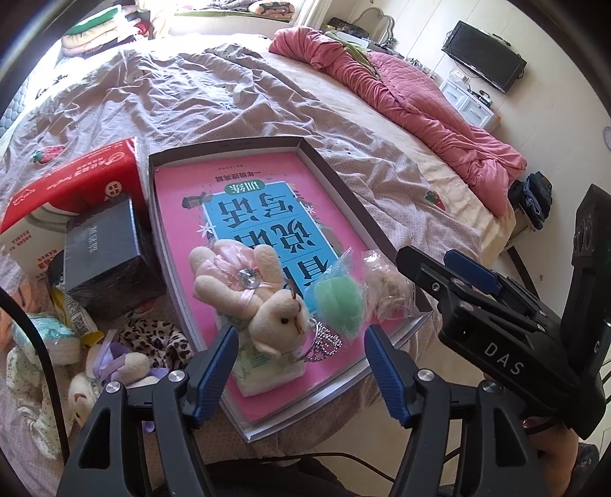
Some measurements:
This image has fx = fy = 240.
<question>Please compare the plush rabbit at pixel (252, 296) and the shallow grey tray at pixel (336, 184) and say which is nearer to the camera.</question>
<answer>the plush rabbit</answer>
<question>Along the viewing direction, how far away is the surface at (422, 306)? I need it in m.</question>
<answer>0.238 metres</answer>
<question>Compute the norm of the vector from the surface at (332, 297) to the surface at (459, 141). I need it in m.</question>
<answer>0.777 metres</answer>
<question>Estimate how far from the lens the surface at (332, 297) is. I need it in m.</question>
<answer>0.190 metres</answer>
